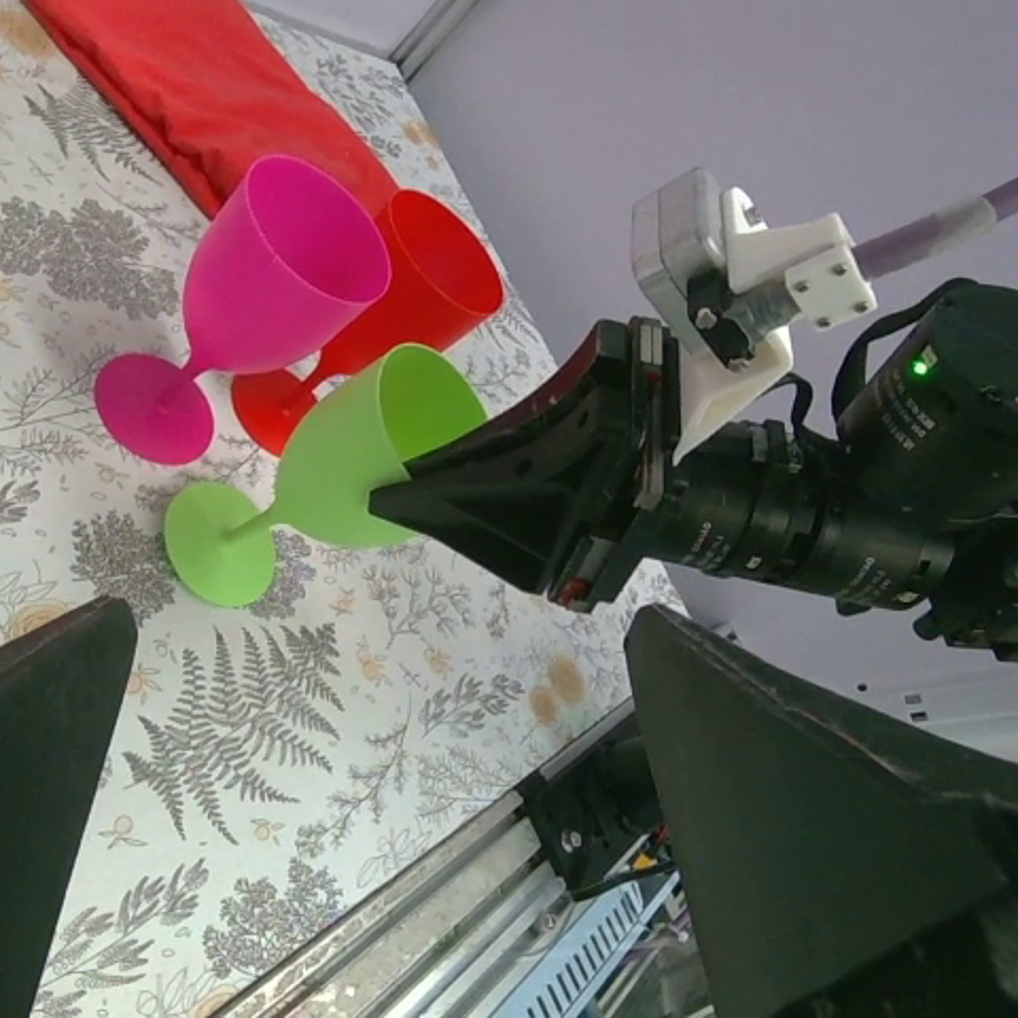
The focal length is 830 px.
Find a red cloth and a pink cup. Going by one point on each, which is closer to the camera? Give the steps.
Red cloth: at (200, 83), depth ≈ 60.1 cm
Pink cup: at (261, 319), depth ≈ 37.5 cm
Depths: 37.5 < 60.1
Closer: pink cup
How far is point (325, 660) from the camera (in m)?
0.488
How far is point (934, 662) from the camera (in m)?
0.744
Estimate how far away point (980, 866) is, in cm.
6.2
